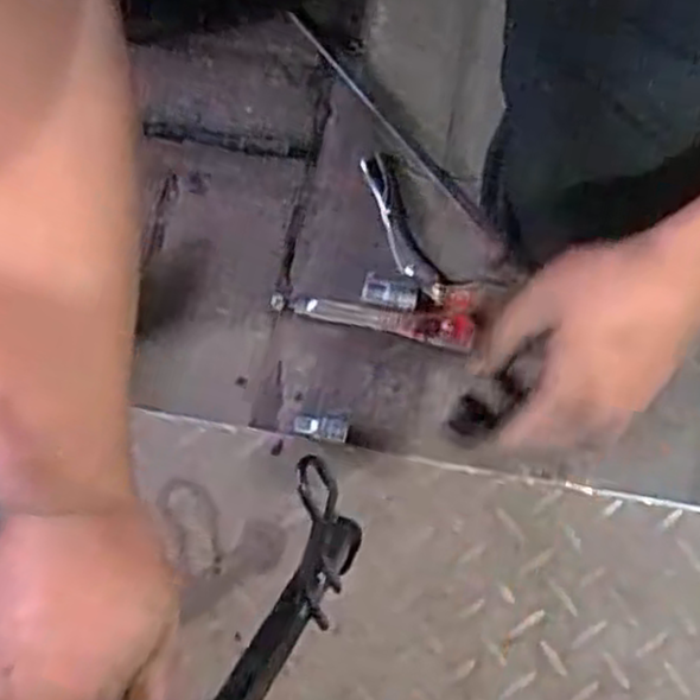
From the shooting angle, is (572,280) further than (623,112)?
No

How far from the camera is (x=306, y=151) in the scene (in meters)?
0.731

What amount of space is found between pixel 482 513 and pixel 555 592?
0.250 feet

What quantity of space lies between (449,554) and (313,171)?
0.306 metres

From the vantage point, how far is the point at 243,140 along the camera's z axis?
0.727 metres

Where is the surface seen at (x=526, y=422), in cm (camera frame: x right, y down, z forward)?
(8.2, 3.4, 43.7)

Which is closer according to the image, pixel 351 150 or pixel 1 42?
pixel 1 42

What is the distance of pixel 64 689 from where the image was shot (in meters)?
0.361

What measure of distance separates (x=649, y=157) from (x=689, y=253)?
0.385ft

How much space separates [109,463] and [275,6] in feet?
1.502

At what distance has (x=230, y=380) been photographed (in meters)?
0.710

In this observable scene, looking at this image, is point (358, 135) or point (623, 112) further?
point (358, 135)

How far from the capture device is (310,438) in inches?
27.03

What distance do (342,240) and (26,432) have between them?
381 mm

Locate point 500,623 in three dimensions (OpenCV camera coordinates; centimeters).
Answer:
(10.7, 19.4, 67.9)

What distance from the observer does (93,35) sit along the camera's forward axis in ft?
1.115

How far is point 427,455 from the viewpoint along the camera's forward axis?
68.6 centimetres

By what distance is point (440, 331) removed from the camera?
0.688 metres

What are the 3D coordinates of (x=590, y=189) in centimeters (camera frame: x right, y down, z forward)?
(14.0, -9.3, 53.8)

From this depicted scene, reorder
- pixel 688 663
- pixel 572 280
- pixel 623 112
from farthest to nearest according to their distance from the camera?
pixel 688 663 > pixel 623 112 > pixel 572 280

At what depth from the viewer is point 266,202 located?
0.727 metres

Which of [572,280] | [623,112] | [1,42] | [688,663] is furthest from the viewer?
[688,663]
